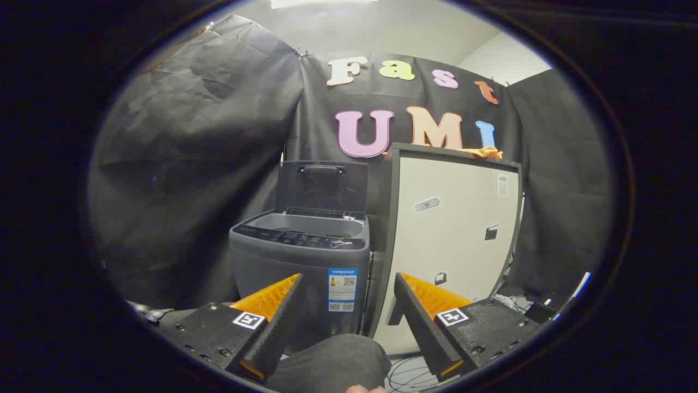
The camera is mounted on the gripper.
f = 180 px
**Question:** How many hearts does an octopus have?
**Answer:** An octopus has three hearts.

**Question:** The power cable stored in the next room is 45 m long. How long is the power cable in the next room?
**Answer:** The power cable in the next room is 45 m long.

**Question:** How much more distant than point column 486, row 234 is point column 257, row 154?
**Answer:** 31.4 centimetres.

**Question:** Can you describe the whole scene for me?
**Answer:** Two gripper fingers with orange inner faces reach in from the bottom of a round fisheye view. Ahead of them are a dark top-loading washing machine with its lid up and a pale panel with a dark frame. Black sheeting covers the walls behind, with colourful letters on it.

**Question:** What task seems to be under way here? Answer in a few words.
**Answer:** Unclear, perhaps using the washing machine

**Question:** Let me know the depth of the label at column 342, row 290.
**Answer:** 37.0 centimetres.

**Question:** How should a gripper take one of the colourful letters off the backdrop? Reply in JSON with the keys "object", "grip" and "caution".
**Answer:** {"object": "colourful letter", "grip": "pinch it gently by its edges", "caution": "peel it away slowly so the backdrop doesn't tear"}

